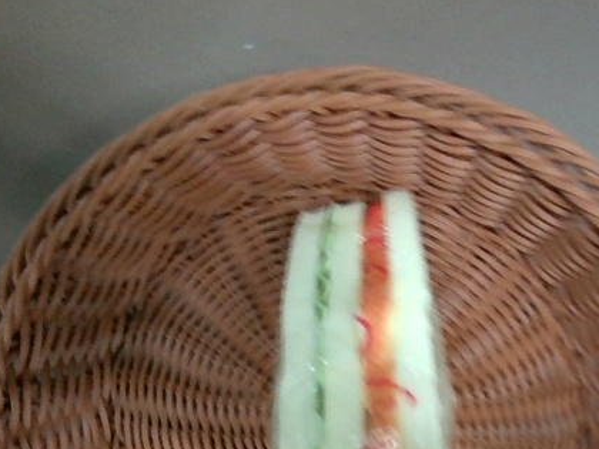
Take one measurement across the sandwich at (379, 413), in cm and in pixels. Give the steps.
Real size: about 5.4 cm
Opposite edges: (274, 413), (451, 413)
Size in pixels = 451 - 274 = 177 px
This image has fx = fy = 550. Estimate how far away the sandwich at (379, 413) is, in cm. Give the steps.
Depth = focal length * real size / size in pixels = 550 * 5.4 / 177 = 16.8 cm
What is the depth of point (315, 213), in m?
0.220
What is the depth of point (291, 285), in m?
0.197
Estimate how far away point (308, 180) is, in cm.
23.0
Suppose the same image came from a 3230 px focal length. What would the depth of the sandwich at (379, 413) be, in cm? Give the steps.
Depth = focal length * real size / size in pixels = 3230 * 5.4 / 177 = 98.5 cm
